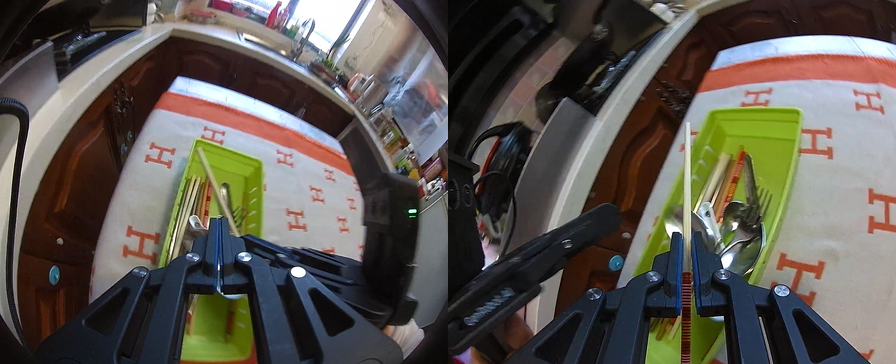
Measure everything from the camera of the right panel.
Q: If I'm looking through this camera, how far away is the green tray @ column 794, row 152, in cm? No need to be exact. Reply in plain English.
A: The range from the camera to the green tray @ column 794, row 152 is 14 cm.
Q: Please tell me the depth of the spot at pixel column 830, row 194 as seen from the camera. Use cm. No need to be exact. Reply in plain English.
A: In camera coordinates, the spot at pixel column 830, row 194 has a depth of 14 cm.
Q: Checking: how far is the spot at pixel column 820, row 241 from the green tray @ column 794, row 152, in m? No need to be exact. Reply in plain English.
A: Going straight from the spot at pixel column 820, row 241 to the green tray @ column 794, row 152 covers 0.09 m.
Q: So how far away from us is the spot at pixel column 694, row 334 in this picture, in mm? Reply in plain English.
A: Looking through the camera, the spot at pixel column 694, row 334 is about 154 mm away.
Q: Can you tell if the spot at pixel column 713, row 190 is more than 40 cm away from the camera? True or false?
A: False.
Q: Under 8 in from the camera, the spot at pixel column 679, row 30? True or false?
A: False.
